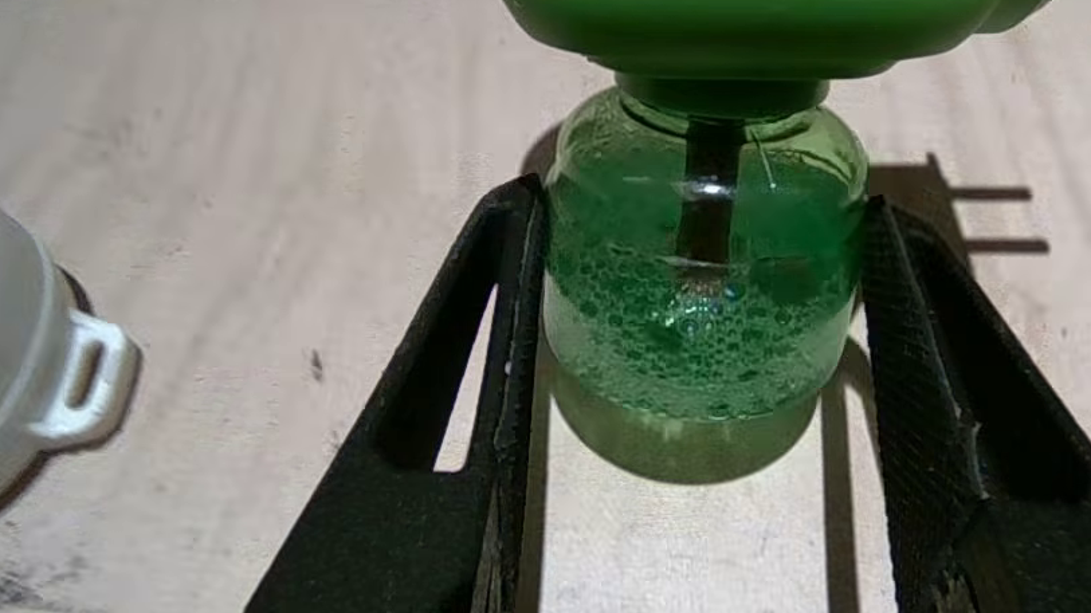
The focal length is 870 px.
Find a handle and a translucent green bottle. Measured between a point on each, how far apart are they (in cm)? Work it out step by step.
Handle: pixel (82, 417), depth ~ 13.0 cm
Translucent green bottle: pixel (703, 266), depth ~ 11.0 cm
Offset across the image ~ 9.4 cm
Depth offset = 13.0 - 11.0 = 2.0 cm
Distance = sqrt(offset across the image**2 + depth offset**2) = sqrt(9.4**2 + 2.0**2) = 9.6 cm
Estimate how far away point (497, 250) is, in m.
0.111
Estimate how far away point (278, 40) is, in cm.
18.3
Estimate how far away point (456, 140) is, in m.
0.170
